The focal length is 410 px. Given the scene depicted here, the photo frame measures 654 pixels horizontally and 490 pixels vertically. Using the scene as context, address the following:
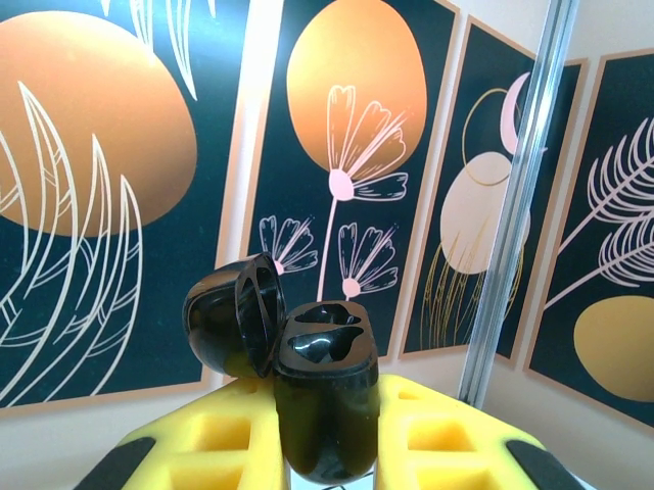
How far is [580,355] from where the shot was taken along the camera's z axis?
2.454ft

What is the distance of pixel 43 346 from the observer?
445mm

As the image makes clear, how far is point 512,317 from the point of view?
2.834 feet

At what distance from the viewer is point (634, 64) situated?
27.59 inches

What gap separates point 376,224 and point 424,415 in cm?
61.1

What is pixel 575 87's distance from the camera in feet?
2.555

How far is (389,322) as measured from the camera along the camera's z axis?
743 mm

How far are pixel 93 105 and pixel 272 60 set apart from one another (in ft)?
0.719

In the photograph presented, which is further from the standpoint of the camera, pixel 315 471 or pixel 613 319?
pixel 613 319

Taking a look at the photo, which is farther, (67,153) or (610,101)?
(610,101)

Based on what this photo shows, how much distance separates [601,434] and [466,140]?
1.908 feet

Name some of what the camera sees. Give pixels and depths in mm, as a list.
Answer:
- black charging case (323, 352): 87 mm

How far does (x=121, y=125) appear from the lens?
17.27 inches

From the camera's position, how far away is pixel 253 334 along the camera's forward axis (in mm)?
84

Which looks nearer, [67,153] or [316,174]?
[67,153]

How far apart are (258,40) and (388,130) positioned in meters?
0.245

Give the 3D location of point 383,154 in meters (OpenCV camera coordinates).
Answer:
(0.094, -0.149, 0.650)

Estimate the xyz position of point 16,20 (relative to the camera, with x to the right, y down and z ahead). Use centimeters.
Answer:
(-28.7, -21.1, 37.4)
